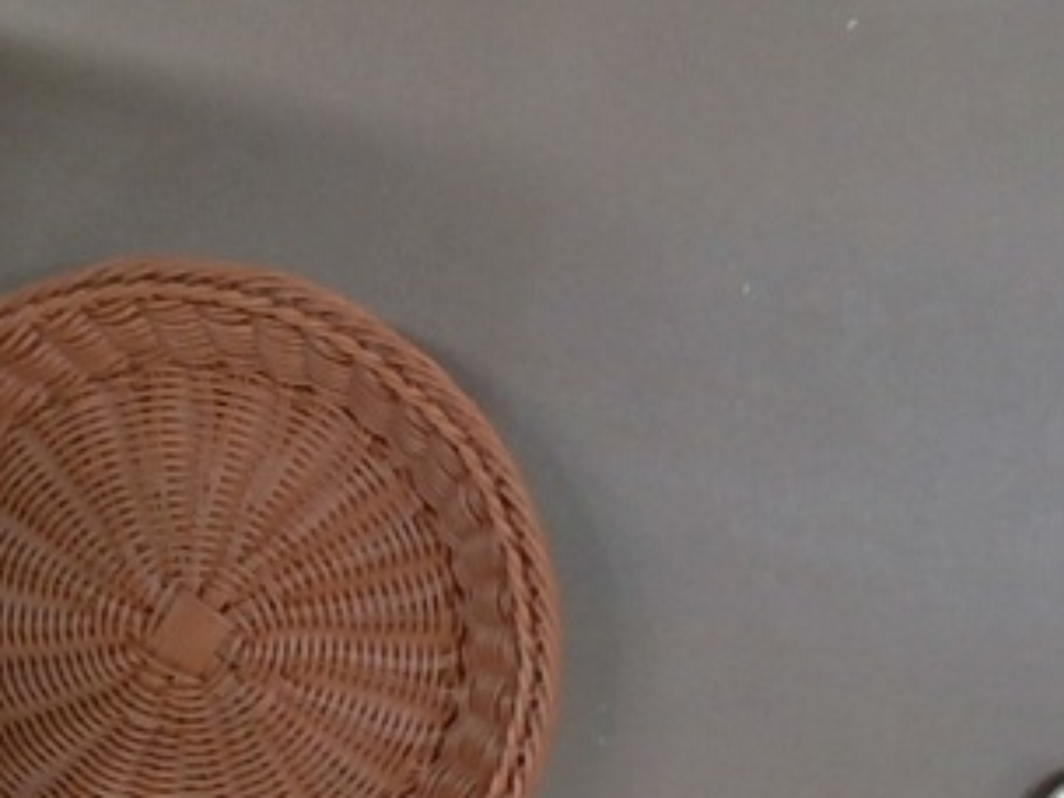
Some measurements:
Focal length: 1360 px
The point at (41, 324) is 1.8 inches above the table.
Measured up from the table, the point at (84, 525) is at 0.6 inches.
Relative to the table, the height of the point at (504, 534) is 2.2 inches.
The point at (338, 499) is 0.8 inches above the table.
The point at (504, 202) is 0.0 inches above the table.
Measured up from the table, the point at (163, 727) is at 0.6 inches.
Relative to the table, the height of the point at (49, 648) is 0.6 inches.
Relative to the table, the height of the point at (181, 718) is 0.6 inches.
